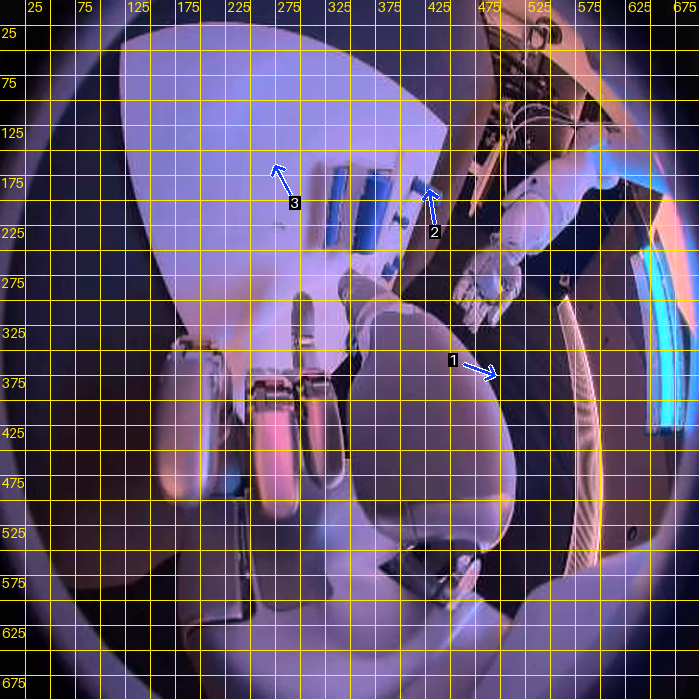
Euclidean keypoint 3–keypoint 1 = 132.8 cm
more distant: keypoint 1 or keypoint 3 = Keypoint 1
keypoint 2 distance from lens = 21.5 cm
